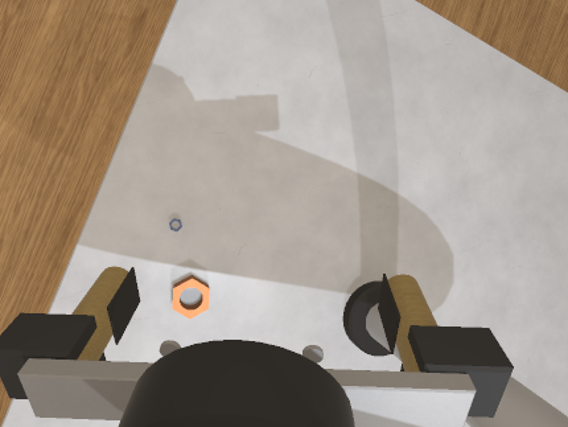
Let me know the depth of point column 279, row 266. Close to 46.4 cm.
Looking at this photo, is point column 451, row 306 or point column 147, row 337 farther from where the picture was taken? point column 451, row 306
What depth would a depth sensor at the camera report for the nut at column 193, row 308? It's about 42.5 cm away.
